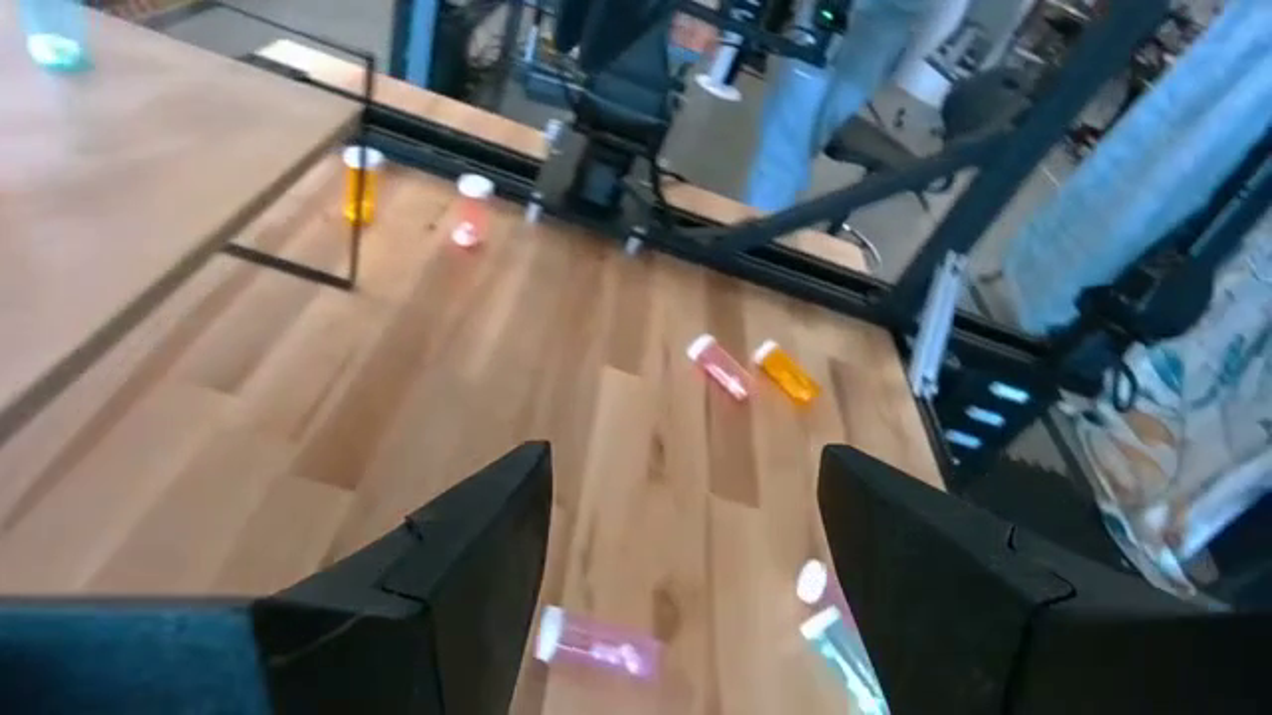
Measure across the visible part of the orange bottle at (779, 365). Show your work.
Real size ≈ 6.4 cm
Opposite edges: (760, 346), (812, 398)
Size in pixels = √((812 - 760)² + (398 - 346)²) = 74 px
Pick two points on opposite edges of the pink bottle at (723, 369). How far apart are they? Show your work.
Real size ≈ 6.4 cm
Opposite edges: (694, 340), (748, 393)
Size in pixels = √((748 - 694)² + (393 - 340)²) = 76 px
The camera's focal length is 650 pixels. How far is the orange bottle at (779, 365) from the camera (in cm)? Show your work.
Depth = focal length · real size / size in pixels = 650 · 6.4 / 74 = 56.2 cm
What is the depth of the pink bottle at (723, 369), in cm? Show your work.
Depth = focal length · real size / size in pixels = 650 · 6.4 / 76 = 54.7 cm
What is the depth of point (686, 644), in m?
0.373
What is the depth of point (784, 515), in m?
0.471
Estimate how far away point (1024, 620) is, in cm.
6.1
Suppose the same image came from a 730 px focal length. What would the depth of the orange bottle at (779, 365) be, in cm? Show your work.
Depth = focal length · real size / size in pixels = 730 · 6.4 / 74 = 63.1 cm
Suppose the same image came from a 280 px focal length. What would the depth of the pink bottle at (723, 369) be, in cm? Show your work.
Depth = focal length · real size / size in pixels = 280 · 6.4 / 76 = 23.6 cm
